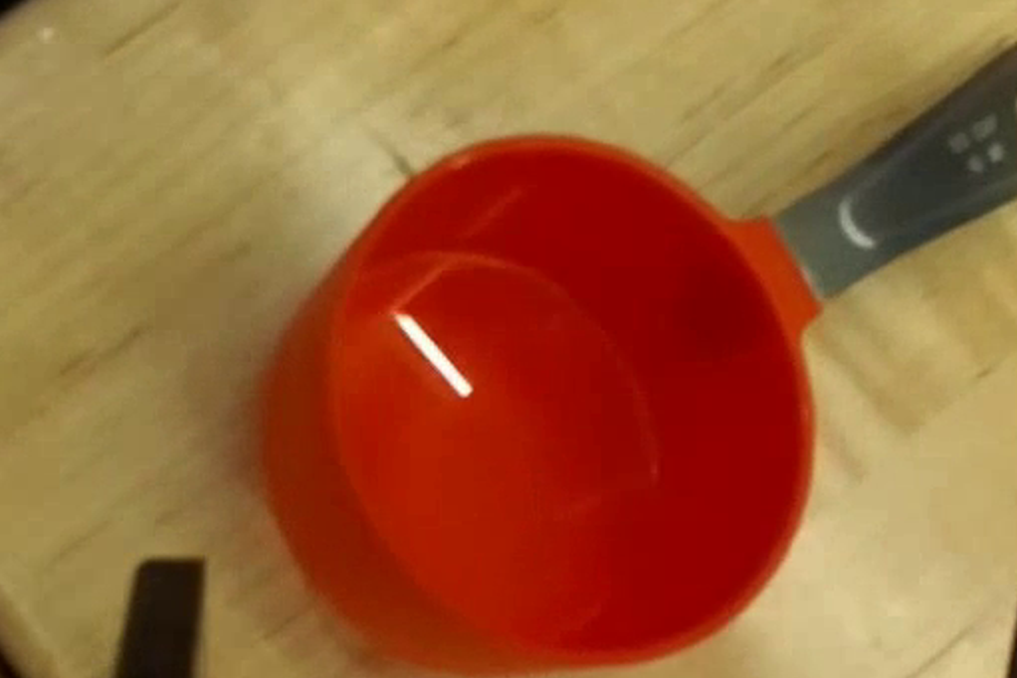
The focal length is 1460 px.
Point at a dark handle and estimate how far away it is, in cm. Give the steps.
Position in the image: (996, 142)
Edges: (910, 126), (966, 224)
Apparent size = √((966 - 910)² + (224 - 126)²) = 113 px
Actual size ≈ 1.5 cm
Depth = focal length × actual size / apparent size = 1460 × 1.5 / 113 = 19.4 cm
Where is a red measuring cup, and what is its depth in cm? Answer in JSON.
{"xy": [536, 450], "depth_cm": 20.3}
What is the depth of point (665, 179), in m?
0.18
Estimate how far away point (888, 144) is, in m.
0.19
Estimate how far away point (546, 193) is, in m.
0.18
